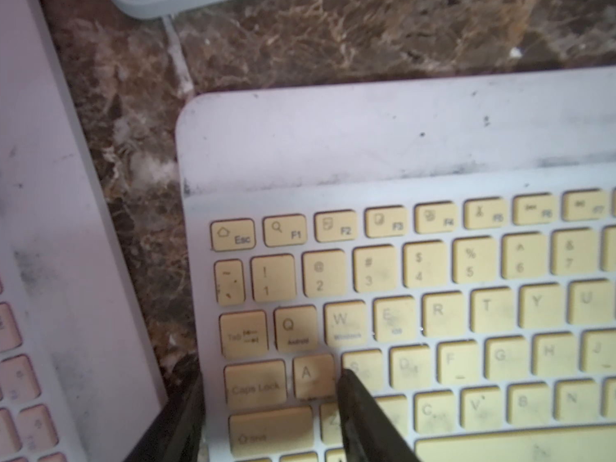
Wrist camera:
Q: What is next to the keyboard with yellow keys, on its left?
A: a white keyboard with pink keys
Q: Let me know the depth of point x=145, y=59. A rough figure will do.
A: Depth: 3 in.
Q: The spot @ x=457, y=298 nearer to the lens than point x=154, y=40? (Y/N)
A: N
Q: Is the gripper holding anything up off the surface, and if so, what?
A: no, nothing is lifted
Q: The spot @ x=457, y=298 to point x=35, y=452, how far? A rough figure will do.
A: Close to 6 in.
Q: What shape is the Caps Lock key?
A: a rounded rectangle
